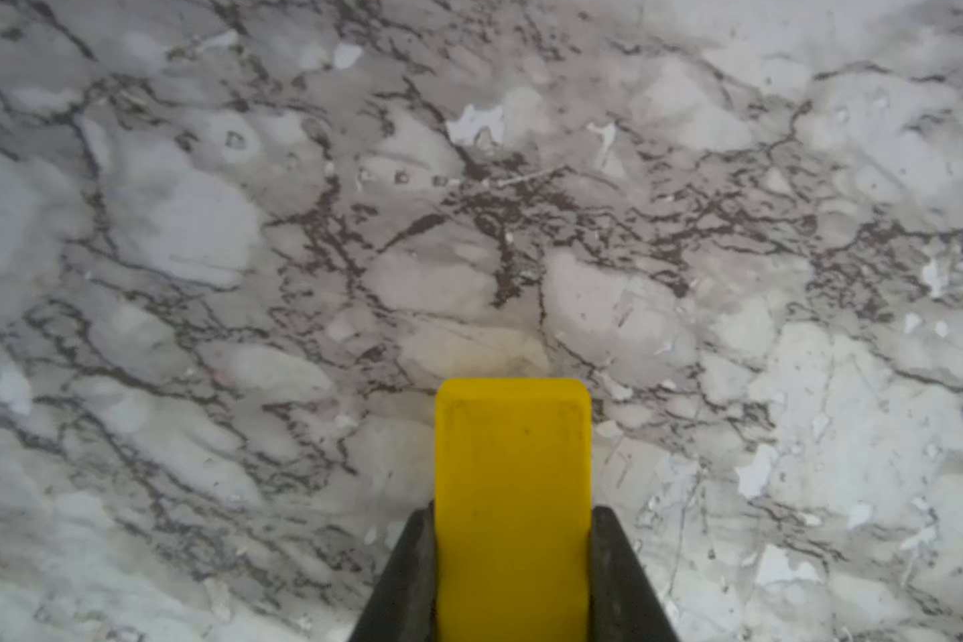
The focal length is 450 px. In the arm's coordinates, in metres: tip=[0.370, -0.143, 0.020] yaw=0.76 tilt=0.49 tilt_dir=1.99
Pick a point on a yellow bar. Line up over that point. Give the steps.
Yellow bar: at (512, 427)
Spot straight below the gripper: (499, 526)
Offset right in the image: about 0.002 m
Offset up in the image: about 0.023 m
Image right, in the arm's axes = (cos(yaw), sin(yaw)) = (cos(0.76), sin(0.76)) = (0.725, 0.689)
Image up, in the arm's axes = (-sin(yaw), cos(yaw)) = (-0.689, 0.725)
Move = offset right * image right + offset up * image up = 0.002 * (0.725, 0.689) + 0.023 * (-0.689, 0.725) = (-0.014, 0.018) m
New position = tip + move = (0.370, -0.143) + (-0.014, 0.018) = (0.356, -0.125) m
Distance to move = sqrt((-0.014)^2 + 0.018^2) = 0.023 m
Lined up before moving (within 0.02 m)? 0.023 >= 0.02, so no
